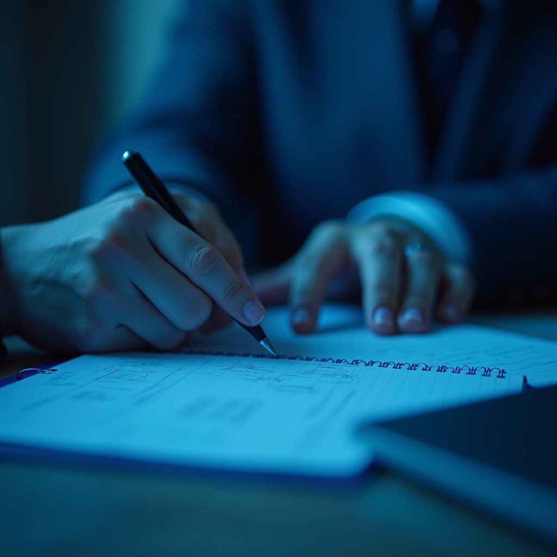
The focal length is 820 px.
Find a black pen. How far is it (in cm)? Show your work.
Position in the image: (174, 209)
Edge pixels: (127, 151), (274, 354)
Size in the image = √((274 − 127)² + (354 − 151)²) = 251 px
Real size ≈ 14.0 cm
Depth = focal length × real size / size in the image = 820 × 14.0 / 251 = 45.7 cm
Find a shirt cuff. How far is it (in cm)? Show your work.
Position in the image: (421, 219)
Edge pixels: (365, 199), (470, 241)
Size in the image = √((470 − 365)² + (241 − 199)²) = 113 px
Real size ≈ 8.8 cm
Depth = focal length × real size / size in the image = 820 × 8.8 / 113 = 63.9 cm
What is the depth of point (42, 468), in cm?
31.5
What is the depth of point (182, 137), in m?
0.760
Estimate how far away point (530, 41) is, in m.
0.748
